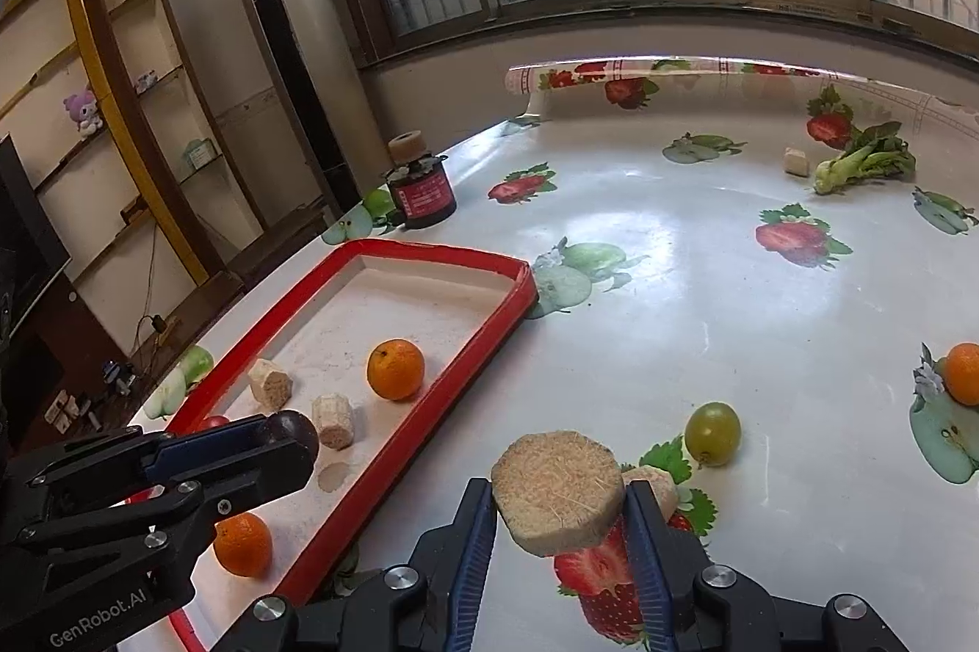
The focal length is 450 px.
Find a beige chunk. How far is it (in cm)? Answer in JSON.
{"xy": [556, 495], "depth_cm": 10.9}
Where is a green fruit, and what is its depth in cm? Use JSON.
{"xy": [712, 432], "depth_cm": 18.4}
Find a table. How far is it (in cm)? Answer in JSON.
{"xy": [765, 326], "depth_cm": 24.3}
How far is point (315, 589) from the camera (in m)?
0.176
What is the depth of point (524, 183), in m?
0.434
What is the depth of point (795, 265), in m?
0.274
